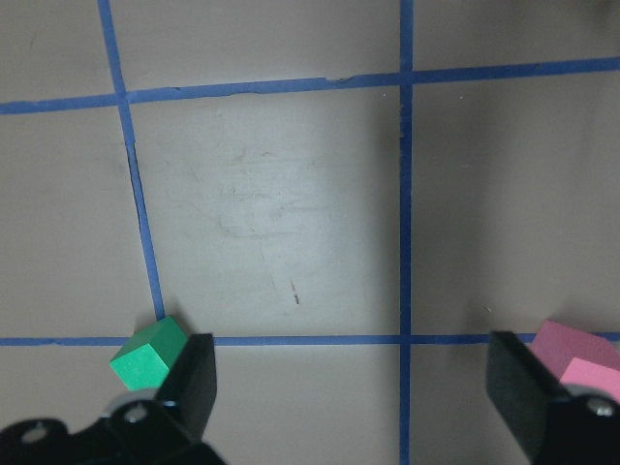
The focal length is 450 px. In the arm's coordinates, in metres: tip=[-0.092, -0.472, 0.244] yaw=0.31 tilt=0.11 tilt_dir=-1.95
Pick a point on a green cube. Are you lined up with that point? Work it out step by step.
Green cube: at (142, 362)
Where the gripper would land: (356, 194)
Gap right in the picture ≈ -0.189 m
Gap up in the picture ≈ -0.143 m
Picture right, in the arm's axes = (cos(yaw), sin(yaw)) = (cos(0.31), sin(0.31)) = (0.952, 0.305)
Picture up, in the arm's axes = (-sin(yaw), cos(yaw)) = (-0.305, 0.952)
Move = gap right * picture right + gap up * picture up = -0.189 * (0.952, 0.305) + (-0.143) * (-0.305, 0.952) = (-0.136, -0.194) m
Goal = tip + move = (-0.092, -0.472) + (-0.136, -0.194) = (-0.228, -0.666) m
Length of the move = sqrt((-0.136)^2 + (-0.194)^2) = 0.237 m
Lined up (within 0.02 m)? 0.237 >= 0.02, so no
